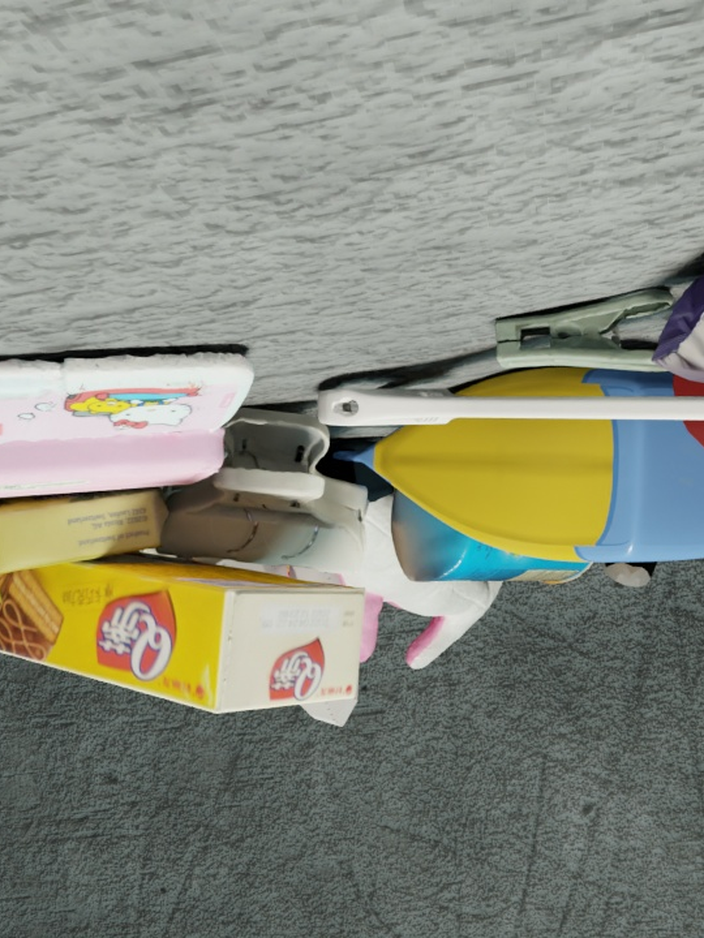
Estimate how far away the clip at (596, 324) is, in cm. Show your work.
Edge pixels: (496, 350), (653, 350)
Real span across the line of sight: about 6.7 cm
Span in pixels = 653 - 496 = 157 px
Focal length: about 1200 px
Depth = focal length * real span / span in pixels = 1200 * 6.7 / 157 = 51.2 cm
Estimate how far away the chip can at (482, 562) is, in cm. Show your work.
Edge pixels: (393, 496), (587, 568)
Real span across the line of sight: about 14.9 cm
Span in pixels = sqrt((587 - 393)^2 + (568 - 496)^2) = 207 px
Depth = focal length * real span / span in pixels = 1200 * 14.9 / 207 = 86.4 cm
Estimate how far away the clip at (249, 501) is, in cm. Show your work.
Edge pixels: (166, 500), (363, 524)
Real span across the line of sight: about 11.3 cm
Span in pixels = sqrt((363 - 166)^2 + (524 - 500)^2) = 198 px
Depth = focal length * real span / span in pixels = 1200 * 11.3 / 198 = 68.5 cm
